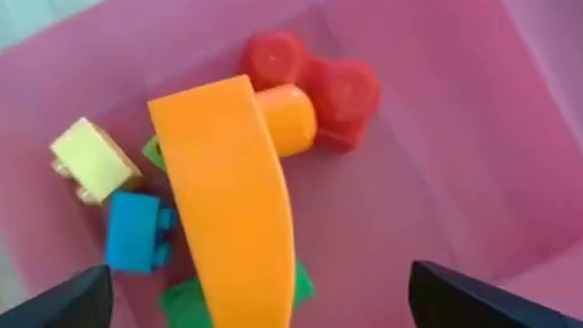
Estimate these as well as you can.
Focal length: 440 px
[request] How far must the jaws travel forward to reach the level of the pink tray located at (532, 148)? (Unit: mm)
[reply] 119 mm
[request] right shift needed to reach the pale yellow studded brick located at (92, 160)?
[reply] nope
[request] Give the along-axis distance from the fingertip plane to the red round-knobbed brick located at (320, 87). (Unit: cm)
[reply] 9.4 cm
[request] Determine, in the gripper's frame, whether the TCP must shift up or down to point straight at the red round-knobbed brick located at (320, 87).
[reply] up
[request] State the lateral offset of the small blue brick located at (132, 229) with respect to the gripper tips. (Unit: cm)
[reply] 5.1 cm left
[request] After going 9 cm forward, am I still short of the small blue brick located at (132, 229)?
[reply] nope
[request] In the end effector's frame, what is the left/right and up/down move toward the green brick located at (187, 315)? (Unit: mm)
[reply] 28 mm left / 44 mm down
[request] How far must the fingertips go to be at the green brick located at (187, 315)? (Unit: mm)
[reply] 76 mm
